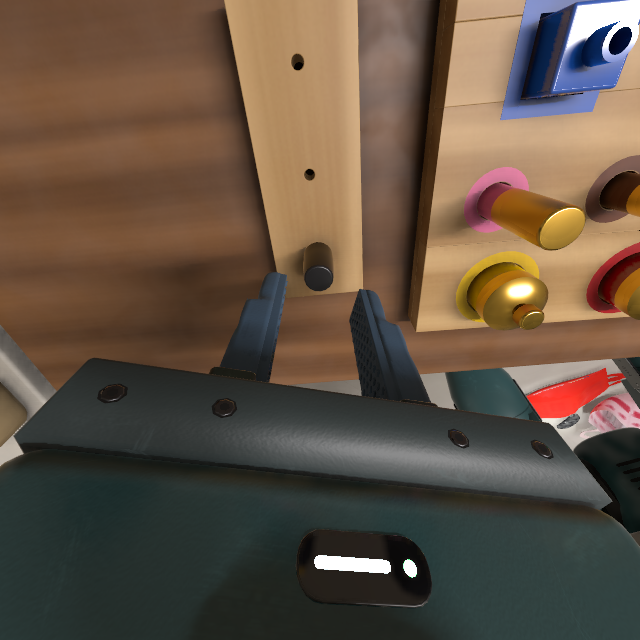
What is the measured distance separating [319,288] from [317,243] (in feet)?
0.120

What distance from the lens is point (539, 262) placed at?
0.202 meters

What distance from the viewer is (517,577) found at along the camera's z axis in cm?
4.3

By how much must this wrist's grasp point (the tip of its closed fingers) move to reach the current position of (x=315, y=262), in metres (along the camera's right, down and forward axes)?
(-0.002, -0.021, 0.015)

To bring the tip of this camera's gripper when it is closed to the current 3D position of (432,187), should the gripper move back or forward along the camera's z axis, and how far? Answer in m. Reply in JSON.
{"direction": "forward", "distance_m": 0.024}

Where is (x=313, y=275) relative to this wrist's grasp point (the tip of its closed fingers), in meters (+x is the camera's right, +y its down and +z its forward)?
(-0.004, -0.014, 0.014)

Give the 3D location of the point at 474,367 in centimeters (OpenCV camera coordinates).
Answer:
(15.4, 4.7, 29.2)

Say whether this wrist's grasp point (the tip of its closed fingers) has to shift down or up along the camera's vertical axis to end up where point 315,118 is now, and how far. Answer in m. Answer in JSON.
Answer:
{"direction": "up", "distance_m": 0.096}

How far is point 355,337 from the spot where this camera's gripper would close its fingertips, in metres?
0.029

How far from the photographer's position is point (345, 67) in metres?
0.144

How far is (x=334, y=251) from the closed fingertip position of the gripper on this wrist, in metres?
0.057

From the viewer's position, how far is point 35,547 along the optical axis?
0.115ft

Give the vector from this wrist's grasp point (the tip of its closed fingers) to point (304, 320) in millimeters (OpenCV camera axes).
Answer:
(-14, 12, 106)

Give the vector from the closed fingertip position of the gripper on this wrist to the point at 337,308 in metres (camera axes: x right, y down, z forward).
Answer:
(0.015, 0.002, 0.099)

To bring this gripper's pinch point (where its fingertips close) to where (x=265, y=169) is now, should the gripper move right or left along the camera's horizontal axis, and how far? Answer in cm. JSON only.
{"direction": "left", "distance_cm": 3.1}

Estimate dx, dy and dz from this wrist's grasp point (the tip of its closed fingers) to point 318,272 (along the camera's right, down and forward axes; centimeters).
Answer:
(-0.1, -1.6, 1.3)

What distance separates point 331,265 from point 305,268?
1.6 cm

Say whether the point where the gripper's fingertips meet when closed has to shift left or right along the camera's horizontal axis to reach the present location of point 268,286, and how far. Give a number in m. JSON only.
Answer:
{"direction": "left", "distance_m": 0.023}

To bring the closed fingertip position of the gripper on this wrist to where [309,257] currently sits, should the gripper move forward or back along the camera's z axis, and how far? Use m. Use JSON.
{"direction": "forward", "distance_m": 0.024}

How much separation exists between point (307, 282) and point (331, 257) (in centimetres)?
2.6
